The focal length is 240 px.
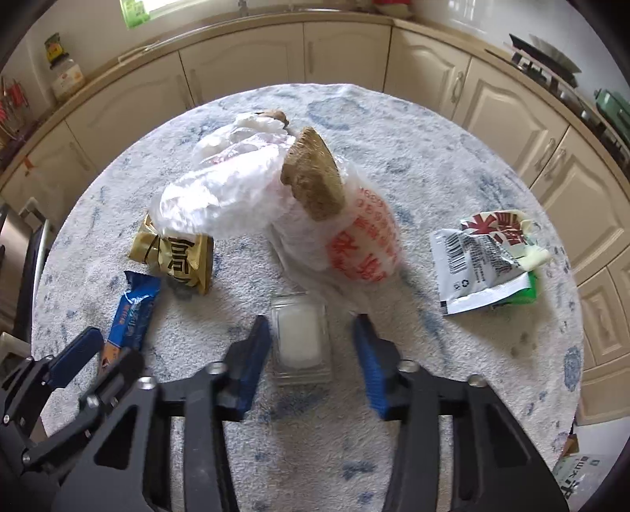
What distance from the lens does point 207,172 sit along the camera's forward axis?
9.2cm

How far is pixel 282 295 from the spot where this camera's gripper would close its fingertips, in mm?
23

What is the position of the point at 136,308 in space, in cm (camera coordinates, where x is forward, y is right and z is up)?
(11.6, -10.3, -3.0)

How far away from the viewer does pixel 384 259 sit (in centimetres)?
11.4

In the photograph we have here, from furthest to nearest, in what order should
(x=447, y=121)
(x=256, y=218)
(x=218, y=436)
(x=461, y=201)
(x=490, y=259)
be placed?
(x=447, y=121), (x=461, y=201), (x=490, y=259), (x=256, y=218), (x=218, y=436)

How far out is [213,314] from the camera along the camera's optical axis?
0.412 feet

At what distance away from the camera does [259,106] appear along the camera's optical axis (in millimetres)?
240

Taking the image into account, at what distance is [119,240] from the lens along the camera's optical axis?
0.153 m

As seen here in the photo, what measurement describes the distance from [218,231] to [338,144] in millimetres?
152

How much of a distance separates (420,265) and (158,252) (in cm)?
16.0

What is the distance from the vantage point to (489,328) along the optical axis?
115 mm

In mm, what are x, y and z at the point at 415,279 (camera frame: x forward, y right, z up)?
(133, 62, -12)

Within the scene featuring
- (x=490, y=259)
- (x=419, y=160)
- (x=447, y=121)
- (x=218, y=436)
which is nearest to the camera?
(x=218, y=436)

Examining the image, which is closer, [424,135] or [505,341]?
[505,341]

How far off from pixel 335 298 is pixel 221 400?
0.258 ft

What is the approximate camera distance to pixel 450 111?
705 millimetres

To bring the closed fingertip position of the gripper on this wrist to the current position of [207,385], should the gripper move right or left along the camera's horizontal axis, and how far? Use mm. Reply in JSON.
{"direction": "left", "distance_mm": 35}

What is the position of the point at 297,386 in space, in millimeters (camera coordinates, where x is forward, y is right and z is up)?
(106, -6, -62)

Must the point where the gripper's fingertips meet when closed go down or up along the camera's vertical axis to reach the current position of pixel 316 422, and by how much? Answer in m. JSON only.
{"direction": "down", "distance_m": 0.042}

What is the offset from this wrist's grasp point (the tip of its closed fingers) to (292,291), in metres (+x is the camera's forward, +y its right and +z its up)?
(0.002, -0.010, 0.019)

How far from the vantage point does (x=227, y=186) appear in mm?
89

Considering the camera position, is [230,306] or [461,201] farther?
[461,201]

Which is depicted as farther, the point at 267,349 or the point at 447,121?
the point at 447,121

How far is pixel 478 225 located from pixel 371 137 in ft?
0.413

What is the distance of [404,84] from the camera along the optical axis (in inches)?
32.10

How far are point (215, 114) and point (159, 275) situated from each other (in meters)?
0.209
